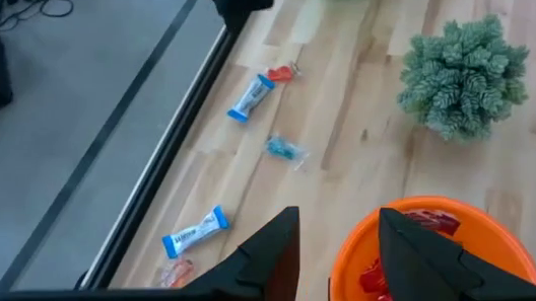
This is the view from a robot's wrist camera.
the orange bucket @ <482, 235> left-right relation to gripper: right
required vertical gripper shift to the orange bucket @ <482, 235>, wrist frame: down: 10.5 cm
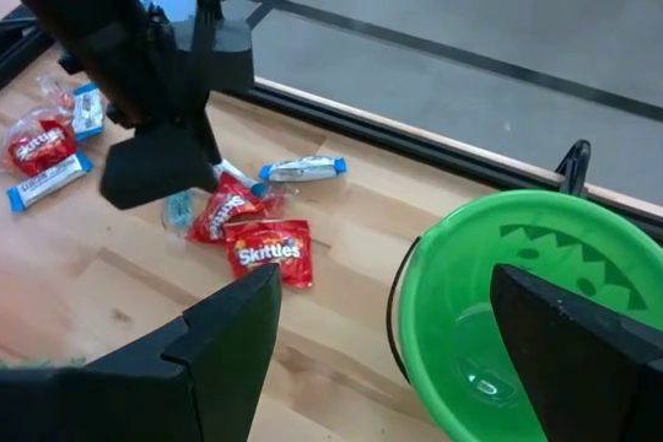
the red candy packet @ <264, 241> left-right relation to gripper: left
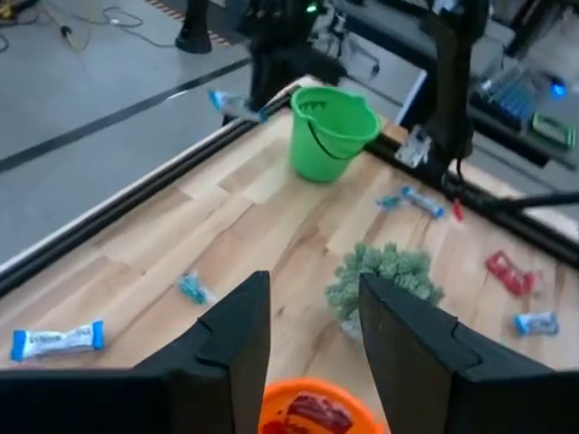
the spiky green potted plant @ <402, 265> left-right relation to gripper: right
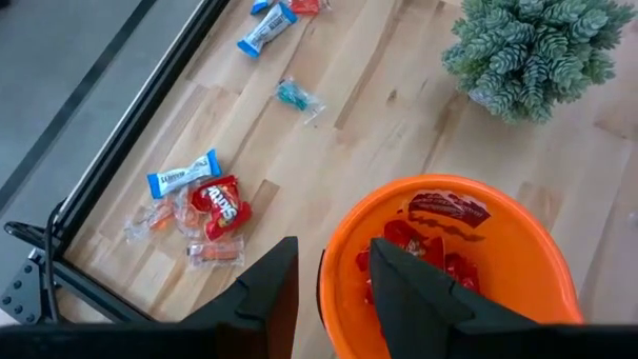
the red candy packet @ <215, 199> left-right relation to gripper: left
